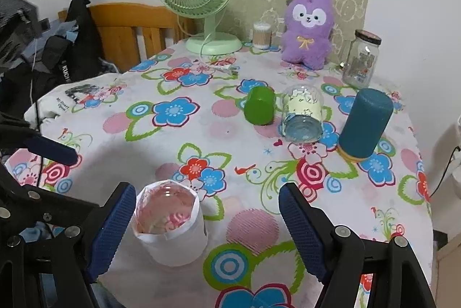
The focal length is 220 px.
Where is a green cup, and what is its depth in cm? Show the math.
Position in the image: (260, 105)
Opposite edges: (259, 85), (259, 125)
Apparent span = 125 − 85 = 40 px
Real span ≈ 6.6 cm
Depth = focal length × real span ÷ apparent span = 220 × 6.6 ÷ 40 = 36.3 cm
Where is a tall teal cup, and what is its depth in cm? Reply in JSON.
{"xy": [366, 123], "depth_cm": 25.1}
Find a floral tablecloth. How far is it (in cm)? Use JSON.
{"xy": [245, 228], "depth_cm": 23.1}
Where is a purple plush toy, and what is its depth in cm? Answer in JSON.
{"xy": [308, 28], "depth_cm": 48.8}
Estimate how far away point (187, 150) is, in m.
0.33
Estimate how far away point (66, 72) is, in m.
0.85
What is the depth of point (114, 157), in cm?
31.9
